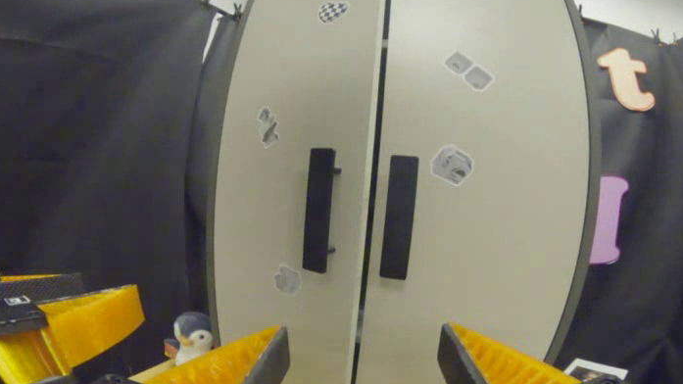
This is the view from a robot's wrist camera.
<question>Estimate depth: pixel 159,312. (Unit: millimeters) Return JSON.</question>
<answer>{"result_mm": 905}</answer>
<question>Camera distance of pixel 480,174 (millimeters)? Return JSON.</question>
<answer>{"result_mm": 303}</answer>
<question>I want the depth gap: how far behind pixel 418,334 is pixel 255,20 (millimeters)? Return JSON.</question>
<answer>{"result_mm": 109}</answer>
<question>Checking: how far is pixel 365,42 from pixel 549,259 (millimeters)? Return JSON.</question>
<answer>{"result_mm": 357}</answer>
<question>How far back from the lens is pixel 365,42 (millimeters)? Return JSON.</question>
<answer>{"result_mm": 349}</answer>
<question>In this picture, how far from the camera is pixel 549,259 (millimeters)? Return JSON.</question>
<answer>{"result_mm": 269}</answer>
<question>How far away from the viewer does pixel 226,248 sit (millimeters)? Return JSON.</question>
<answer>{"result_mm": 423}</answer>
